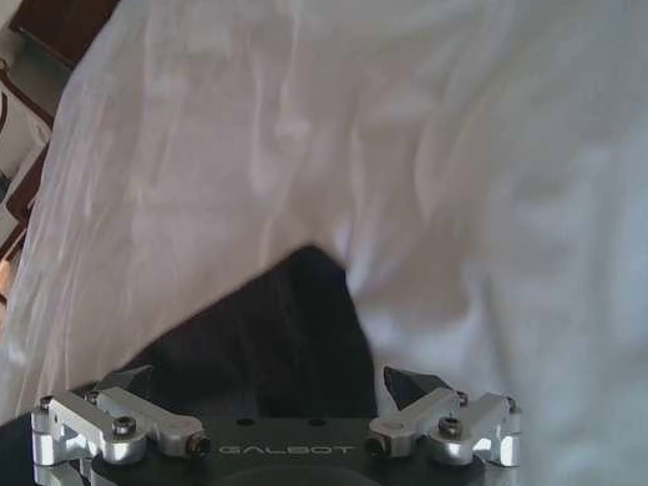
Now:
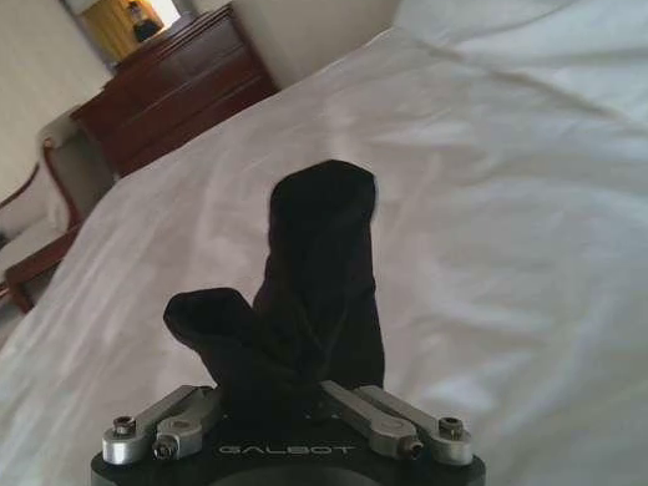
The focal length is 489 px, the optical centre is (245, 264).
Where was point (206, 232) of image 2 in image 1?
[150, 78]
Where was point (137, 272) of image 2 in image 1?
[98, 143]
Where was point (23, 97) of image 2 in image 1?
out of view
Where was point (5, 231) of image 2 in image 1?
[4, 171]
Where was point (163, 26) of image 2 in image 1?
out of view
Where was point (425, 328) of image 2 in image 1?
[353, 63]
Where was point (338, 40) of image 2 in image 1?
out of view
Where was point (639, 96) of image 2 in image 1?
out of view
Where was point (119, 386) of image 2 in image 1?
[101, 249]
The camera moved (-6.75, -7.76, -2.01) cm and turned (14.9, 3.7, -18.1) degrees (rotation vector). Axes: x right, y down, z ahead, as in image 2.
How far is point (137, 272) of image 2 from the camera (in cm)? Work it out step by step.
In image 1: (98, 143)
Lens distortion: small
With the camera's turn undone = (98, 143) rotated by (-14.9, -3.7, 18.1) degrees = (95, 226)
Parallax in y = 226 - 272 = -46 px
Pixels from centre = 226 - 264 = -38 px
Depth = (focal length × move down - pixels from centre × move ahead) / parallax = (489 × (-7.76) - (-38) × (-2.01)) / (-46) = (-3794.64 - 76.38) / (-46) = -3871.02 / (-46) = 84.2 cm
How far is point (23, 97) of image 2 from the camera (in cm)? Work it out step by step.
In image 1: out of view, so can't triangulate
Estimated depth ≈ 334.8 cm
